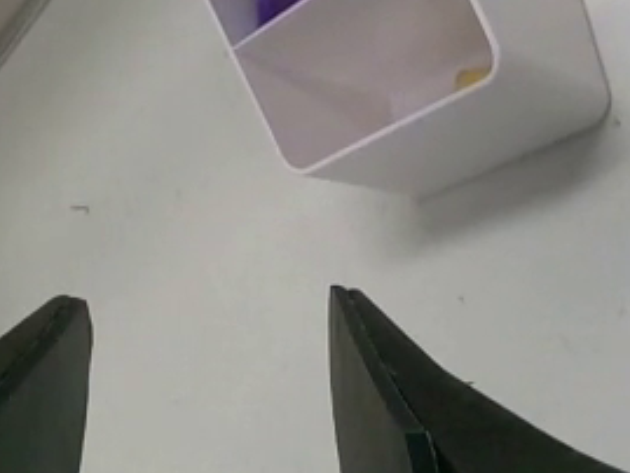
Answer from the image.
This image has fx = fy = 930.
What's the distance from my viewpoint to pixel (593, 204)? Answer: In camera coordinates, pixel (593, 204) has a depth of 13.0 inches.
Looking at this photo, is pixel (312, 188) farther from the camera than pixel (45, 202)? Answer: no
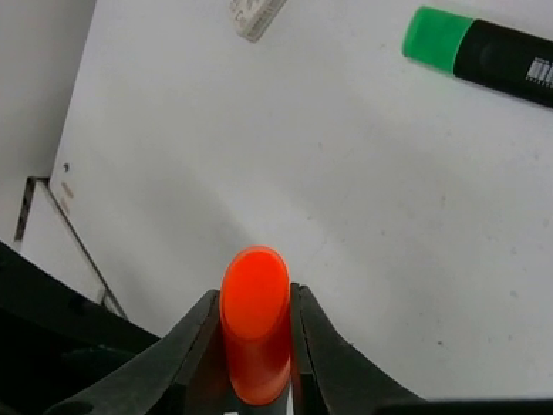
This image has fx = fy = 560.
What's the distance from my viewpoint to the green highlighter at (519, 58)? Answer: In camera coordinates, the green highlighter at (519, 58) has a depth of 9.5 inches.
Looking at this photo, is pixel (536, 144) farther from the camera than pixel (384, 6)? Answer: no
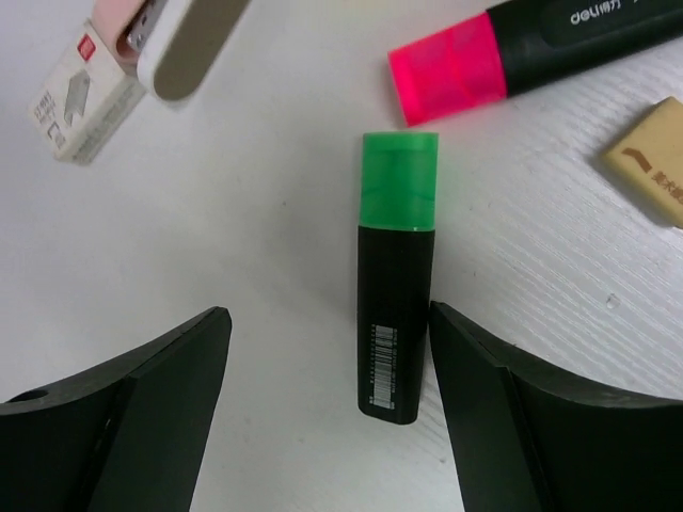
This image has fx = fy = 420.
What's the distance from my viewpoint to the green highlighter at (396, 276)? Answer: In camera coordinates, the green highlighter at (396, 276) has a depth of 5.6 inches.
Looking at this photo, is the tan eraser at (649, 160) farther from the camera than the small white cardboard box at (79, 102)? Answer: no
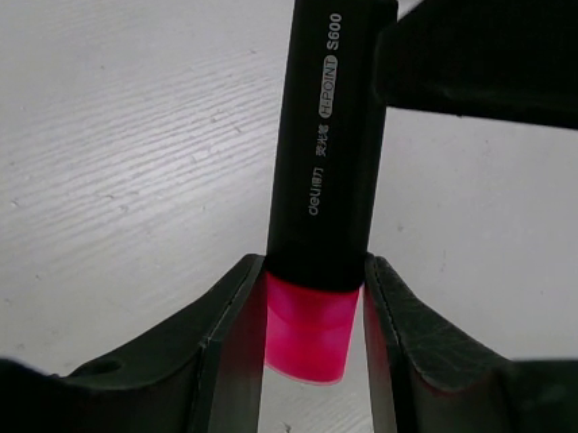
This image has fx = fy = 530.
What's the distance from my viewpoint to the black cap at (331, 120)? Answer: In camera coordinates, the black cap at (331, 120) has a depth of 4.8 inches.
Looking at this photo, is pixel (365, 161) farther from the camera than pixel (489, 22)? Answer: yes
